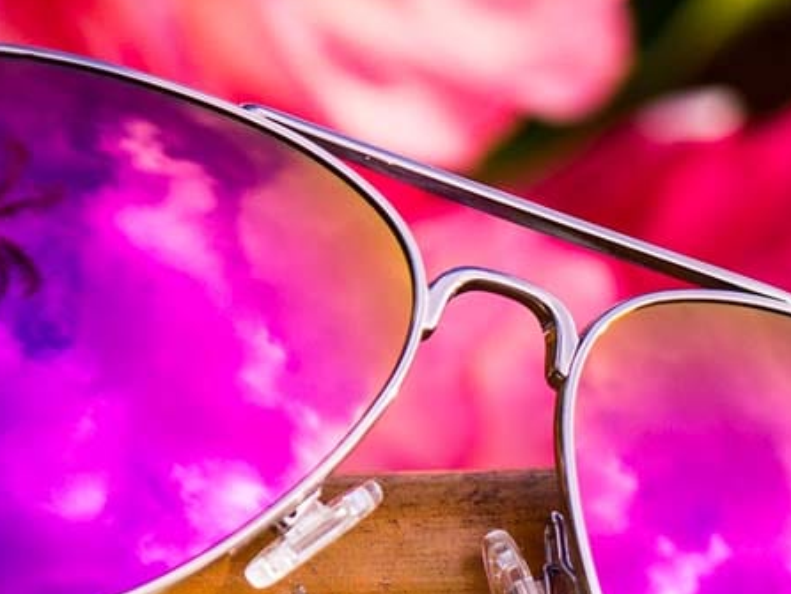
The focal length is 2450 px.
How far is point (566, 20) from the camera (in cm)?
25.9
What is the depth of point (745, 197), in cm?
24.9
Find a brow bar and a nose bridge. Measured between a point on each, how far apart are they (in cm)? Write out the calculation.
Brow bar: at (520, 210), depth ≈ 20.5 cm
Nose bridge: at (524, 297), depth ≈ 19.7 cm
Gap in the image plane ≈ 0.8 cm
Depth gap = 20.5 - 19.7 = 0.8 cm
Distance = sqrt(gap in the image plane^2 + depth gap^2) = sqrt(0.8^2 + 0.8^2) = 1.1 cm
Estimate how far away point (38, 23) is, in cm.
22.7
